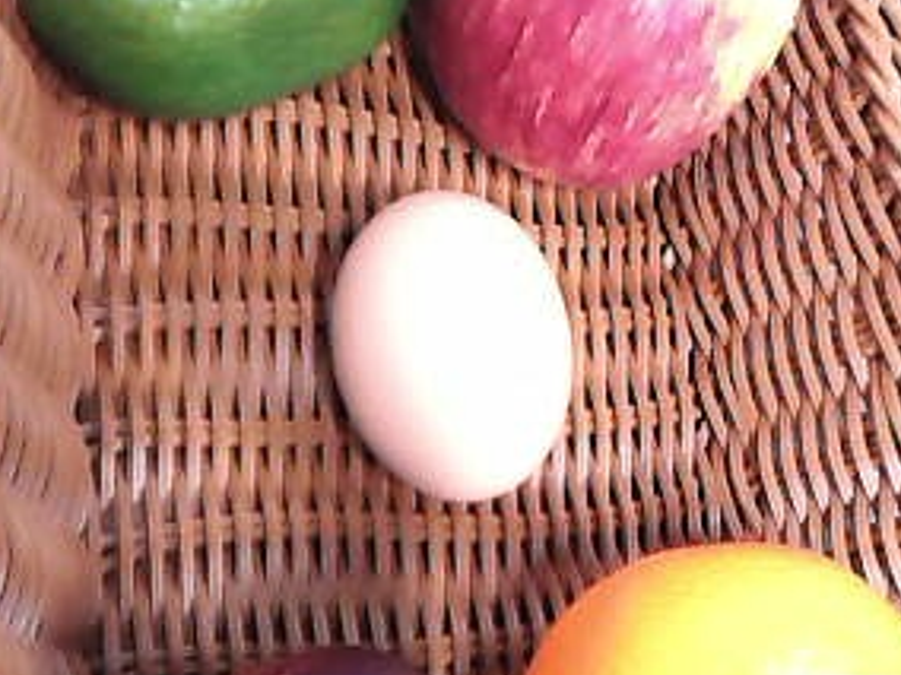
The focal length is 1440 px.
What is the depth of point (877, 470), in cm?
28.3
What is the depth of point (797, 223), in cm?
30.3
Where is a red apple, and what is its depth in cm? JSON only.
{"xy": [607, 4], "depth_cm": 26.0}
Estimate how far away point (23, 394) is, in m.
0.22
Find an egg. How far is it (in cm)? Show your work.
Position in the image: (452, 353)
Edges: (452, 194), (452, 499)
Size in pixels = 499 - 194 = 305 px
Real size ≈ 5.8 cm
Depth = focal length × real size / size in pixels = 1440 × 5.8 / 305 = 27.4 cm
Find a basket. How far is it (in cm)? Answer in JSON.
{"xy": [128, 502], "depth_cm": 25.6}
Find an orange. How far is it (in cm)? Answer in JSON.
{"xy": [721, 663], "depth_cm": 22.4}
